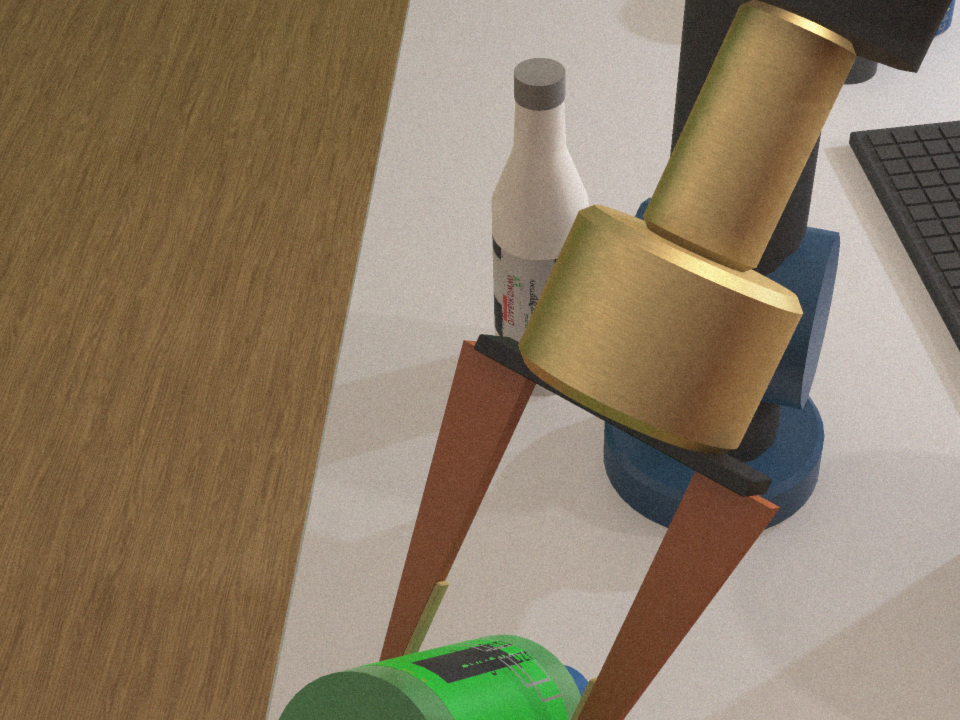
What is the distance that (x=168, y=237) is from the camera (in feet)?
9.196

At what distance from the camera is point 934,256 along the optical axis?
119.8 cm

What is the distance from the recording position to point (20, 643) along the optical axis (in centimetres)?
218.3

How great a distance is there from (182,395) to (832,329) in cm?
151.5

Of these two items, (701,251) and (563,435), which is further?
(563,435)

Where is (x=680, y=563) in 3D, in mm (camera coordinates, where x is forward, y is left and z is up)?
(554, -65, -66)

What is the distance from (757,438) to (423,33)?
1.949 feet

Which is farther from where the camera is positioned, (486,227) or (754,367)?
(486,227)

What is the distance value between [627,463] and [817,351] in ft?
0.431

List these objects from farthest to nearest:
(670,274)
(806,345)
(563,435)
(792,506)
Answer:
1. (563,435)
2. (792,506)
3. (806,345)
4. (670,274)

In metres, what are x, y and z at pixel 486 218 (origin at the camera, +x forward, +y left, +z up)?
(1.270, -0.005, 0.105)

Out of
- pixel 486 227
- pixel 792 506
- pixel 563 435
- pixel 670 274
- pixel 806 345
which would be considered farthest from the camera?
pixel 486 227

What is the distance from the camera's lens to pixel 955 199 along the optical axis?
4.095 ft

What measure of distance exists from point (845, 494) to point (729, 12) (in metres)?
0.339

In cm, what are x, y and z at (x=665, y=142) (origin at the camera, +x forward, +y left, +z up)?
(133.7, -14.5, 17.0)

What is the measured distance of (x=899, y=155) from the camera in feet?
4.223

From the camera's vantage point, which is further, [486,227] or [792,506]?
[486,227]

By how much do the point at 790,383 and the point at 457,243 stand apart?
1.213ft

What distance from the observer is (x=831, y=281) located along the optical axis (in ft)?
3.249

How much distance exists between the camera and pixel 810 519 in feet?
3.410

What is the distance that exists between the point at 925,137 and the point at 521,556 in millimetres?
510

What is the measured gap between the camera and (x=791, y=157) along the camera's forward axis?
1.767ft

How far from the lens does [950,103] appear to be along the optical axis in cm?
136.7
